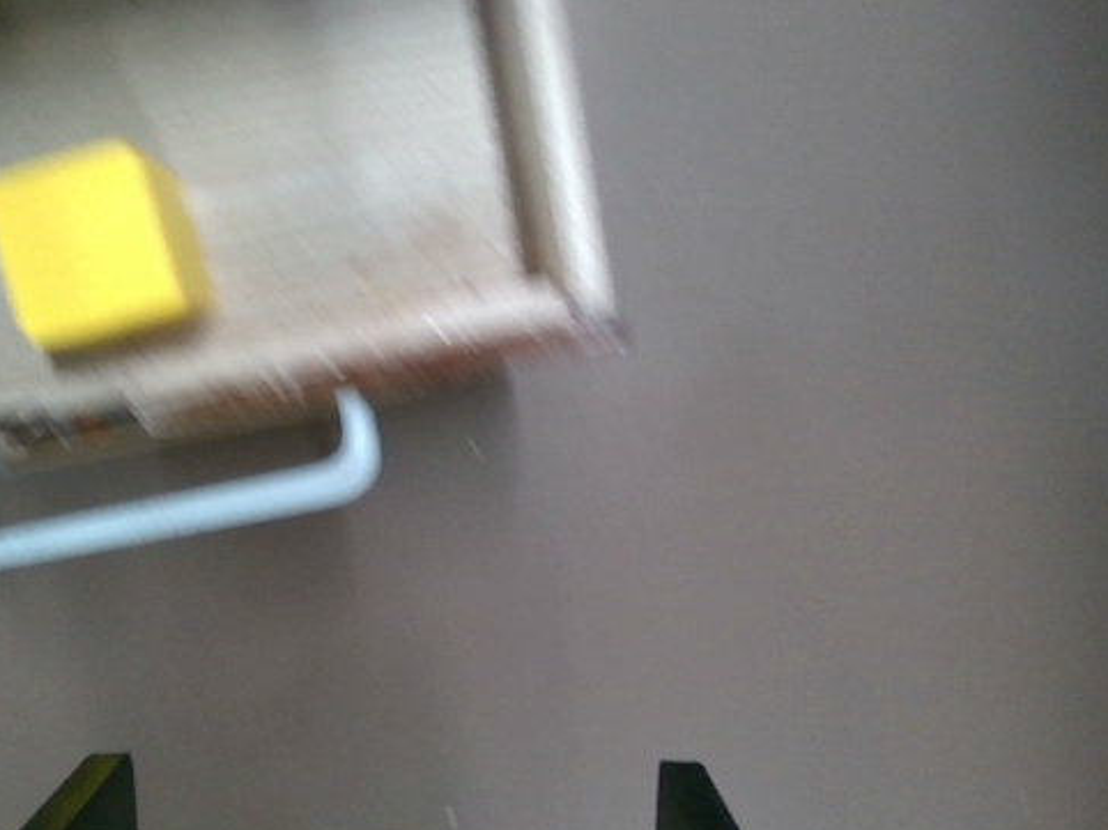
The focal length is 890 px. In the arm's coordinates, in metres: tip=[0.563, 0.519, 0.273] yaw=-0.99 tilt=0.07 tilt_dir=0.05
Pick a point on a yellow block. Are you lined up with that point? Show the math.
Yellow block: at (93, 235)
Going straight down, the gripper lands at: (416, 548)
Offset right in the image ~ -0.092 m
Offset up in the image ~ 0.121 m
Image right, in the arm's axes = (cos(yaw), sin(yaw)) = (cos(-0.99), sin(-0.99)) = (0.549, -0.836)
Image up, in the arm's axes = (-sin(yaw), cos(yaw)) = (0.836, 0.549)
Move = offset right * image right + offset up * image up = -0.092 * (0.549, -0.836) + 0.121 * (0.836, 0.549) = (0.051, 0.143) m
New position = tip + move = (0.563, 0.519) + (0.051, 0.143) = (0.614, 0.662) m
Distance to move = sqrt(0.051**2 + 0.143**2) = 0.152 m
Lined up (within 0.02 m)? 0.152 >= 0.02, so no
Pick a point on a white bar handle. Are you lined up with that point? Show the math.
White bar handle: at (316, 488)
Going straight down, the gripper lands at: (416, 548)
Offset right in the image ~ -0.031 m
Offset up in the image ~ 0.043 m
Image right, in the arm's axes = (cos(yaw), sin(yaw)) = (cos(-0.99), sin(-0.99)) = (0.549, -0.836)
Image up, in the arm's axes = (-sin(yaw), cos(yaw)) = (0.836, 0.549)
Move = offset right * image right + offset up * image up = -0.031 * (0.549, -0.836) + 0.043 * (0.836, 0.549) = (0.019, 0.050) m
New position = tip + move = (0.563, 0.519) + (0.019, 0.050) = (0.582, 0.569) m
Distance to move = sqrt(0.019**2 + 0.050**2) = 0.053 m
Lined up (within 0.02 m)? 0.053 >= 0.02, so no
